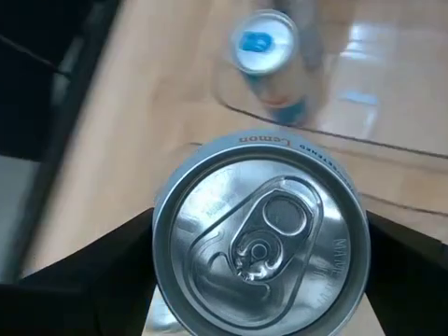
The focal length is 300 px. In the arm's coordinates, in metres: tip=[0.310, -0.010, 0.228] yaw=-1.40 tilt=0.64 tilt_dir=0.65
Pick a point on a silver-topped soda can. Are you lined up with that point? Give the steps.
Silver-topped soda can: pixel (261, 247)
Spot straight below the gripper: (258, 224)
Offset right in the image: about 0.007 m
Offset up in the image: about -0.007 m
Image right, in the arm's axes = (cos(yaw), sin(yaw)) = (cos(-1.40), sin(-1.40)) = (0.170, -0.985)
Image up, in the arm's axes = (-sin(yaw), cos(yaw)) = (0.985, 0.170)
Move = offset right * image right + offset up * image up = 0.007 * (0.170, -0.985) + (-0.007) * (0.985, 0.170) = (-0.006, -0.008) m
Goal = tip + move = (0.310, -0.010) + (-0.006, -0.008) = (0.304, -0.018) m
Distance to move = sqrt((-0.006)^2 + (-0.008)^2) = 0.010 m
Lined up (within 0.02 m)? 0.010 < 0.02, so yes
